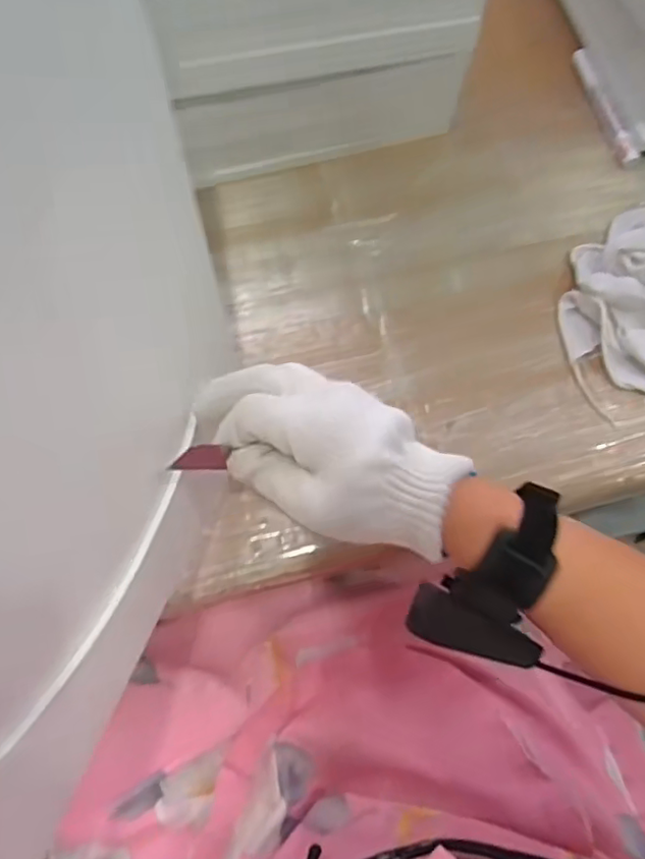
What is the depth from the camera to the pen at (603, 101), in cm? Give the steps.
Opposite edges: (572, 55), (636, 161)
Physical span across the line of sight ≈ 11.6 cm
Span in pixels = √((636 − 572)² + (161 − 55)²) = 124 px
Focal length ≈ 620 px
Depth = focal length × physical span ÷ span in pixels = 620 × 11.6 ÷ 124 = 58.0 cm
